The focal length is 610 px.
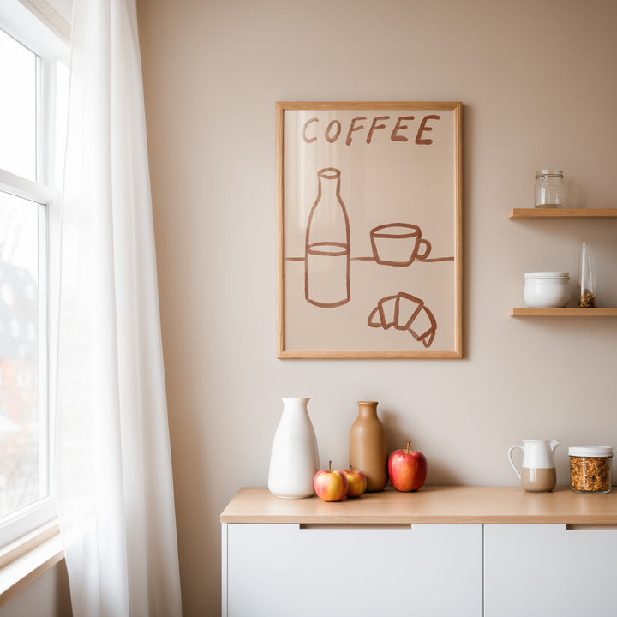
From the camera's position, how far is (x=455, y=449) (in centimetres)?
209

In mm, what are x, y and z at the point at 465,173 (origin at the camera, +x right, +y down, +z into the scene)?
(543, -466, 2105)

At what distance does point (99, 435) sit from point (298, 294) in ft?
2.66

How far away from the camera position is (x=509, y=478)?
2.07 meters

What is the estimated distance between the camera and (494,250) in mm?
2100

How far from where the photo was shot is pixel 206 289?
83.6 inches

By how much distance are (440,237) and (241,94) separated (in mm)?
852

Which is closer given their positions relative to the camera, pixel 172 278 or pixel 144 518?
pixel 144 518

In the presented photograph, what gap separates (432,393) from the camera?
210 centimetres

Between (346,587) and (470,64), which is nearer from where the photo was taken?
(346,587)

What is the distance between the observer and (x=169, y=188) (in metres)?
2.13

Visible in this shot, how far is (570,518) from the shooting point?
169 centimetres

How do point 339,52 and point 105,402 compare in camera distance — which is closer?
point 105,402

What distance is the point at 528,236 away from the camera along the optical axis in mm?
2098

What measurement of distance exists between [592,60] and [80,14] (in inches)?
65.1

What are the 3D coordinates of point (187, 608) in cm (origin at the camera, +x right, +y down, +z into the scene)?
(-41, 103, 208)

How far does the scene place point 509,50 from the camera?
2105mm

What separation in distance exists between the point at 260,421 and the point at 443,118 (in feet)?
3.98

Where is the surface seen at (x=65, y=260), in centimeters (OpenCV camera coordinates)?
(-62, -12, 155)

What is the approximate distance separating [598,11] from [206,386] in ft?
6.14

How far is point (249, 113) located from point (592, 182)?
3.95ft
